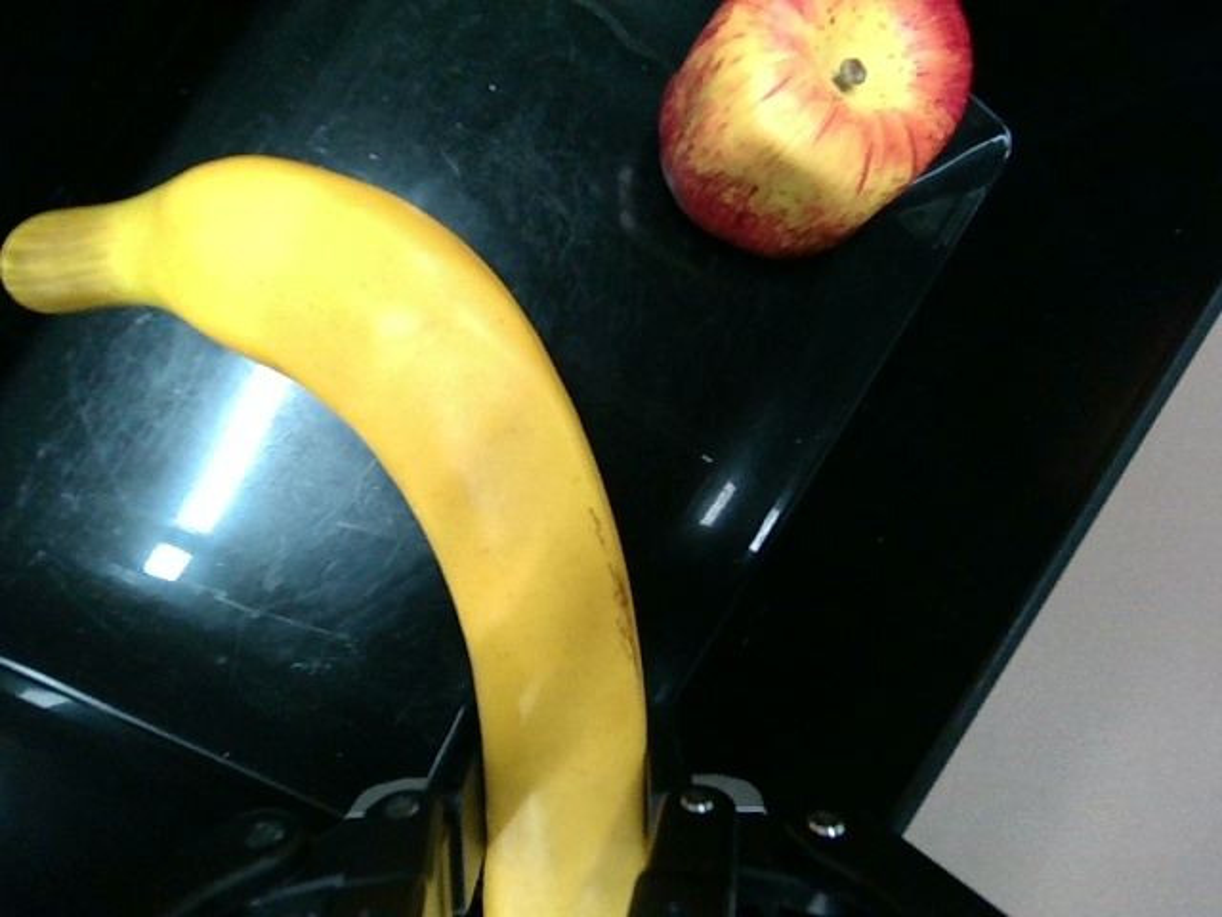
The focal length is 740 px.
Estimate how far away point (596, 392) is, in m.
0.221
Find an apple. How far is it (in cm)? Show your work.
Location: (820, 119)
Endpoints: (659, 127), (957, 127)
Size in the image = 957 - 659 = 298 px
Physical size: about 7.3 cm
Depth = focal length * physical size / size in the image = 740 * 7.3 / 298 = 18.1 cm
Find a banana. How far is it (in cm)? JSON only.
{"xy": [508, 556], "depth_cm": 12.7}
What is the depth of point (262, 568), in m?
0.207
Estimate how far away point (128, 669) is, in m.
0.202
